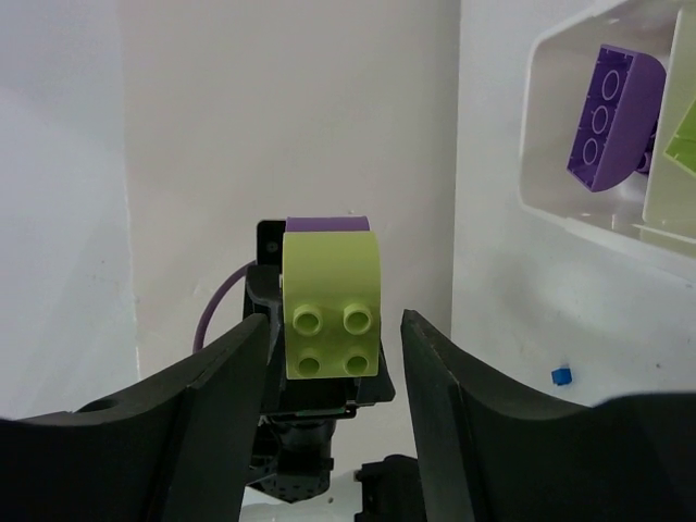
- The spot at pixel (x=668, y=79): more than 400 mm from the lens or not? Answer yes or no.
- no
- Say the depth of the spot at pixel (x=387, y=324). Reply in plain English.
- The spot at pixel (x=387, y=324) appears at a camera distance of 784 mm.
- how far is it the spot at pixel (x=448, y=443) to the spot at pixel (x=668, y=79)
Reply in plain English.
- Measured in 3D, the distance from the spot at pixel (x=448, y=443) to the spot at pixel (x=668, y=79) is 173 mm.
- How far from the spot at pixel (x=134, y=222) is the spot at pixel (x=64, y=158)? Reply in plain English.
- The distance from the spot at pixel (x=64, y=158) to the spot at pixel (x=134, y=222) is 150 mm.
